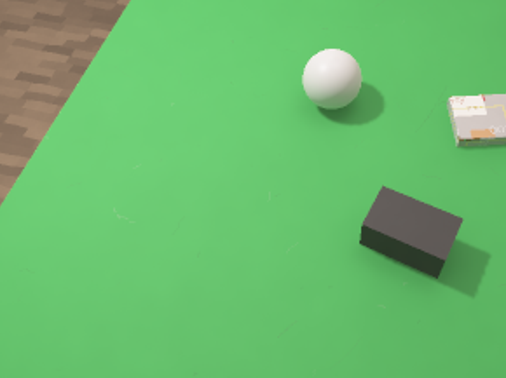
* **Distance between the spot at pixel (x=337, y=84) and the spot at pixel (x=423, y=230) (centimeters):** 16.0 centimetres
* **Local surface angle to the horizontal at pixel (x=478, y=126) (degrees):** 0°
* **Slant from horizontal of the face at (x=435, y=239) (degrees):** 0°
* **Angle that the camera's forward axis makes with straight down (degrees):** 32°
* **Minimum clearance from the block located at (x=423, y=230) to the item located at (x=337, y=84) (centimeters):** 10.4 centimetres
